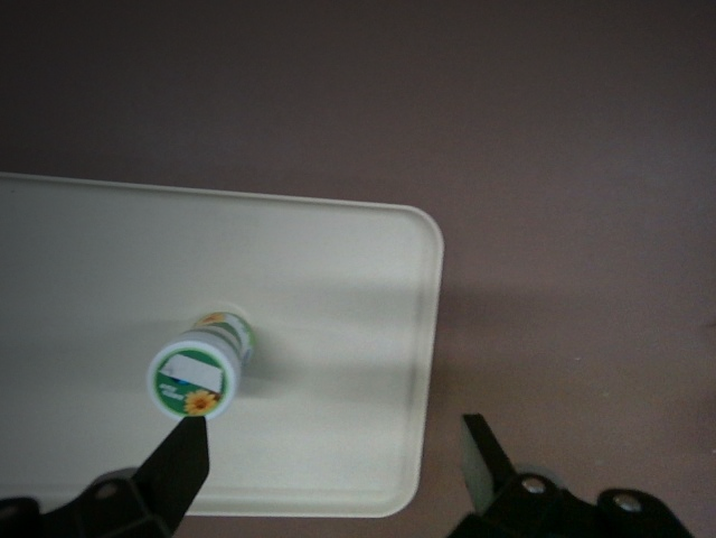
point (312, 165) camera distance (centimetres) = 34.0
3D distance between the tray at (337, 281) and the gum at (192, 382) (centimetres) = 13.8
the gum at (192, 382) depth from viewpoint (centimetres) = 25.5
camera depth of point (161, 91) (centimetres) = 32.2
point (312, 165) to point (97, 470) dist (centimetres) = 30.8
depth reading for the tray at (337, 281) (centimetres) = 35.3
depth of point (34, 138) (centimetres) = 31.9
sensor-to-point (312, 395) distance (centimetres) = 36.4
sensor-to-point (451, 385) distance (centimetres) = 37.6
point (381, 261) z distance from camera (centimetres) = 35.3
